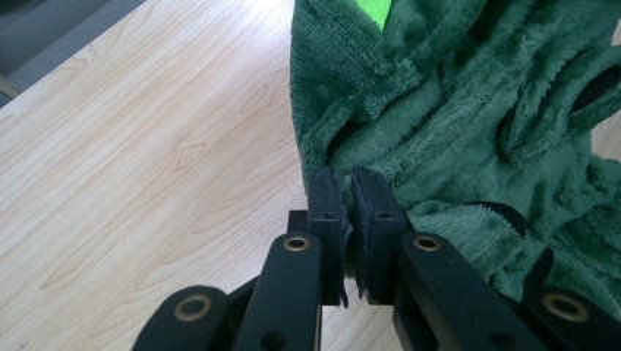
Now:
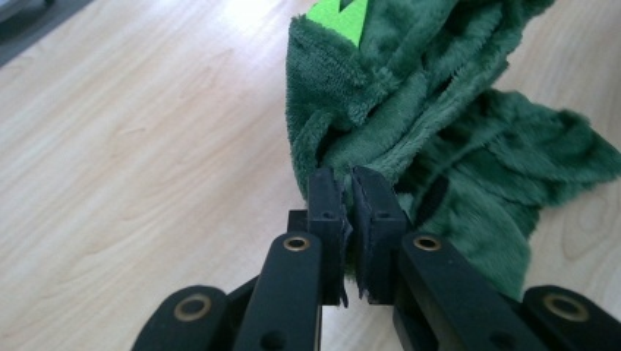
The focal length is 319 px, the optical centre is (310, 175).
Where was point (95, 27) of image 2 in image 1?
[148, 31]
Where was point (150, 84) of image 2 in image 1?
[208, 97]
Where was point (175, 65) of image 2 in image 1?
[232, 78]
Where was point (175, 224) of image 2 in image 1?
[243, 241]
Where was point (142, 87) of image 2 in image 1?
[201, 99]
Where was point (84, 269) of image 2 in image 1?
[158, 279]
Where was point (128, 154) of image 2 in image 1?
[192, 168]
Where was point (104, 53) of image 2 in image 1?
[159, 60]
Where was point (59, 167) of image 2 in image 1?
[124, 176]
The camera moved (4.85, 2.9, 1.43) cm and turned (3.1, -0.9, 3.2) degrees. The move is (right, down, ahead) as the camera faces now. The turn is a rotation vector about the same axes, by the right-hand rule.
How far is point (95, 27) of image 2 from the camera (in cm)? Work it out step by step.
In image 1: (148, 31)
Lens distortion: small
Without the rotation = (148, 31) rotated by (-3.1, 0.9, -3.2) degrees = (151, 61)
Shift in x = 151 − 95 = 56 px
Pixels from centre = 151 − 310 = -159 px
Depth = (focal length × move right − pixels from centre × move ahead) ÷ shift = (319 × 4.85 − (-159) × 1.43) ÷ 56 = (1547.15 − (-227.37)) ÷ 56 = 1774.52 ÷ 56 = 31.7 cm
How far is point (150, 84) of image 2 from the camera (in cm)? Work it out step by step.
In image 1: (208, 97)
Lens distortion: small
Without the rotation = (208, 97) rotated by (-3.1, 0.9, -3.2) degrees = (211, 121)
Shift in x = 211 − 150 = 61 px
Pixels from centre = 211 − 310 = -99 px
Depth = (focal length × move right − pixels from centre × move ahead) ÷ shift = (319 × 4.85 − (-99) × 1.43) ÷ 61 = (1547.15 − (-141.57)) ÷ 61 = 1688.72 ÷ 61 = 27.7 cm
